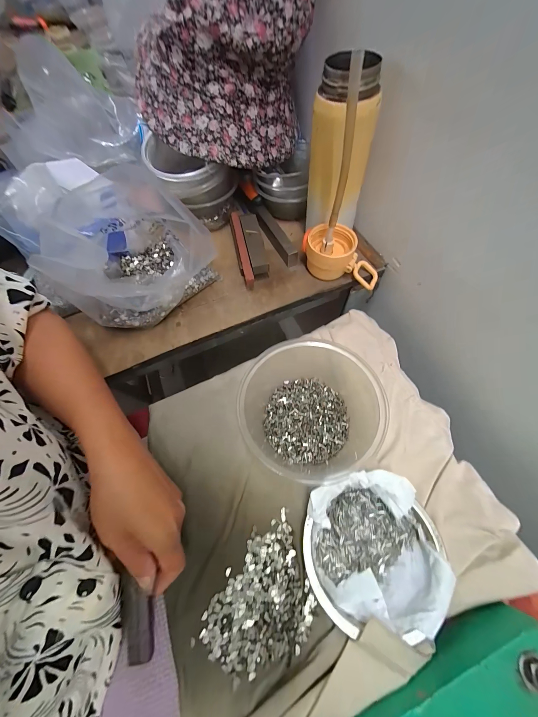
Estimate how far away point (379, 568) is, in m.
0.223
